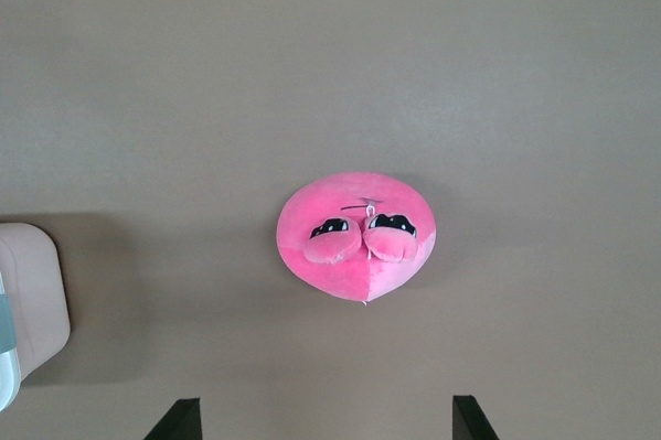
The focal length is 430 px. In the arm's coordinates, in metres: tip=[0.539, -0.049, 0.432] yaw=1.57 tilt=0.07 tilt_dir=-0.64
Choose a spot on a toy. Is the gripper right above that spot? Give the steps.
Toy: pixel (355, 246)
Spot straight below the gripper: (354, 258)
Gap right in the image ≈ 0.003 m
Gap up in the image ≈ 0.018 m
Image right, in the arm's axes = (cos(yaw), sin(yaw)) = (cos(1.57), sin(1.57)) = (0.001, 1.000)
Image up, in the arm's axes = (-sin(yaw), cos(yaw)) = (-1.000, 0.001)
Move = gap right · image right + gap up · image up = 0.003 · (0.001, 1.000) + 0.018 · (-1.000, 0.001) = (-0.018, 0.003) m
Goal = tip + move = (0.539, -0.049) + (-0.018, 0.003) = (0.521, -0.046) m
Length of the move = √((-0.018)² + 0.003²) = 0.018 m
Lined up (within 0.02 m)? 0.018 < 0.02, so yes
